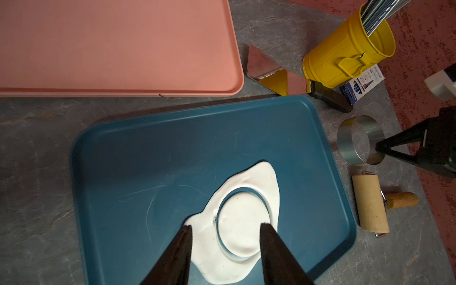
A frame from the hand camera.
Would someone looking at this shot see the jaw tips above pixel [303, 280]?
Yes.
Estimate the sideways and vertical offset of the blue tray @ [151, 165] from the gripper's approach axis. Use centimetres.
In the gripper's frame, pointing the fingers straight at the blue tray @ [151, 165] calls for a shift of 9.2 centimetres to the left and 2.5 centimetres down.
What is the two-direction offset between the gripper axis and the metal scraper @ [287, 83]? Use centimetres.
Shift 12.3 centimetres to the right and 4.0 centimetres up.
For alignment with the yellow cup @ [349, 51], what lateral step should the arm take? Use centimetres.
I'd say 21.3 centimetres to the right.
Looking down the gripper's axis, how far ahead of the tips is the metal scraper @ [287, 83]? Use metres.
Approx. 0.273 metres.
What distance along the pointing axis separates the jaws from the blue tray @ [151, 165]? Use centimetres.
9.9 centimetres in the pointing direction.
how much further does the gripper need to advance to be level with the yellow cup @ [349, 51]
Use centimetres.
Roughly 25.0 centimetres ahead of the tips.
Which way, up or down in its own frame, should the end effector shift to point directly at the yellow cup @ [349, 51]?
For pointing at the yellow cup @ [349, 51], the required vertical shift in the end effector's frame is up.
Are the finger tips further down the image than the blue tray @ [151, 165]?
Yes.
